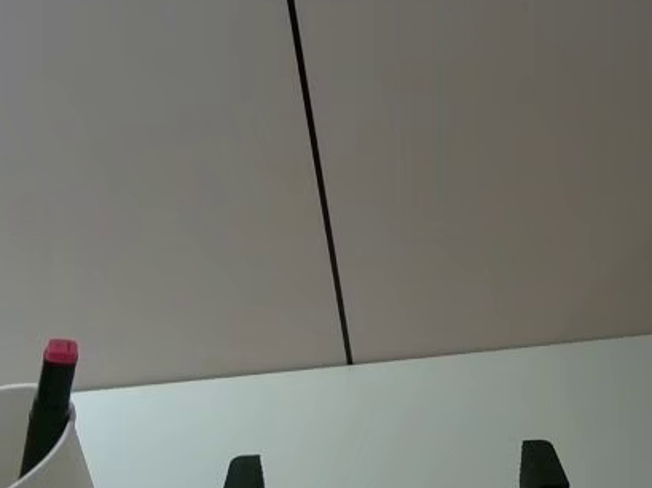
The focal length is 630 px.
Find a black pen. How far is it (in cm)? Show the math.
Pixel: (50, 413)
Edge pixels: (32, 405), (69, 412)
Size in pixels = √((69 - 32)² + (412 - 405)²) = 38 px
Real size ≈ 1.6 cm
Depth = focal length · real size / size in pixels = 630 · 1.6 / 38 = 26.5 cm
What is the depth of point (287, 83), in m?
0.387
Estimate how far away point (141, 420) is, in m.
0.460
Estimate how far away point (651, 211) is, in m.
0.436
